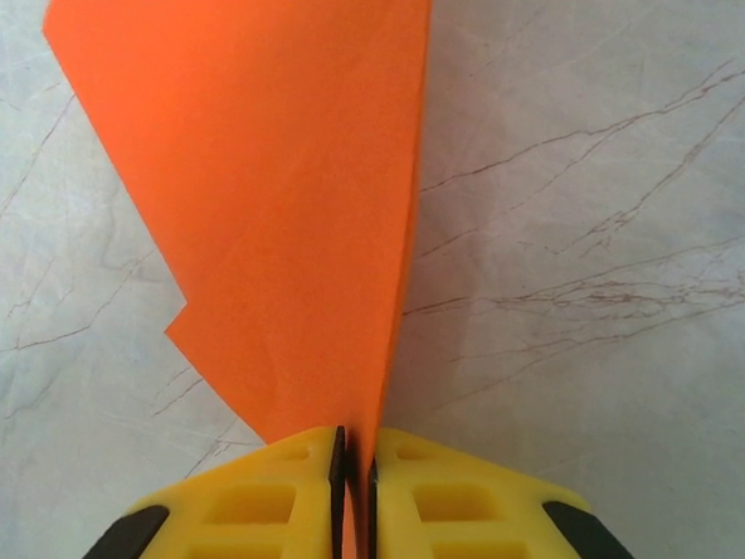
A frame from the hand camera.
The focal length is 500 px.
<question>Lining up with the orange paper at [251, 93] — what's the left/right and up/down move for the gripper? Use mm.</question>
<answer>That's 23 millimetres to the left and 58 millimetres up.</answer>
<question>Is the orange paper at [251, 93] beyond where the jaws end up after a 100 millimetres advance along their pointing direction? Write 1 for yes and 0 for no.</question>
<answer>0</answer>
